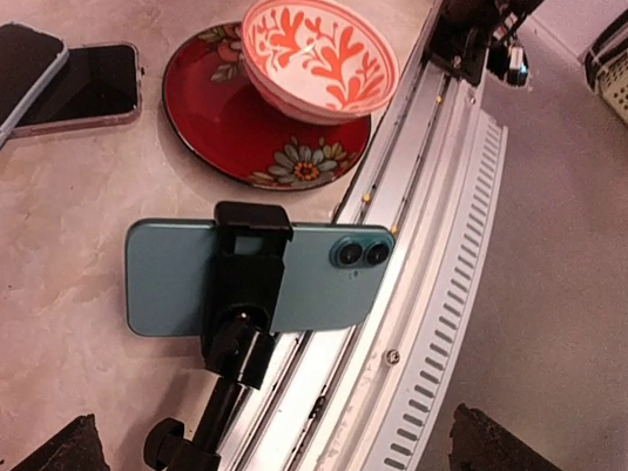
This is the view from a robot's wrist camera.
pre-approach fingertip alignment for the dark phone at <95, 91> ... left by 0.126 meters, up by 0.063 meters
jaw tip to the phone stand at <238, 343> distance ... 0.089 meters
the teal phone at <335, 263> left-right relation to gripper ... right
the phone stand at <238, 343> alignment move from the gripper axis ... left by 0.016 meters, down by 0.036 meters
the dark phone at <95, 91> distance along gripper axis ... 0.222 meters
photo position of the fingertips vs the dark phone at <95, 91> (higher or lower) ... lower
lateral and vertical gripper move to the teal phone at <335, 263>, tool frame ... right by 0.033 meters, down by 0.024 meters
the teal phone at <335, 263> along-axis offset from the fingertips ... 0.130 meters
